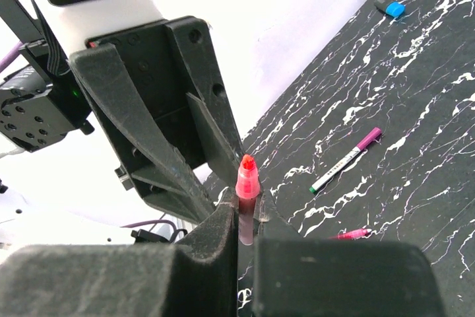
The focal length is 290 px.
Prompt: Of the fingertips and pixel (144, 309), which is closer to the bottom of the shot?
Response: Pixel (144, 309) is nearer the bottom of the shot than the fingertips.

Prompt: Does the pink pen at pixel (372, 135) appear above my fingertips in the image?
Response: Yes.

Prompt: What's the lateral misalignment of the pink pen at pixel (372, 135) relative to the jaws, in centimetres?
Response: It comes to 17.3 centimetres to the right.

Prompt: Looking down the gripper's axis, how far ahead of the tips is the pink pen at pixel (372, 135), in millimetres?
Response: 223 millimetres forward.

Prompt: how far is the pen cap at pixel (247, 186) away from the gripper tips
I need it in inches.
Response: I estimate 1.0 inches.

